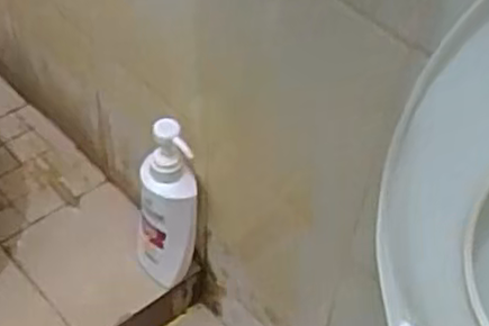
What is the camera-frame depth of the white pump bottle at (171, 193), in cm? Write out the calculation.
Edge pixels: (168, 118), (166, 287)
Real size parallel to the image plane ~ 20.1 cm
Apparent size = sqrt((168 - 166)**2 + (287 - 118)**2) = 169 px
Focal length ~ 770 px
Depth = focal length * real size / apparent size = 770 * 20.1 / 169 = 91.6 cm
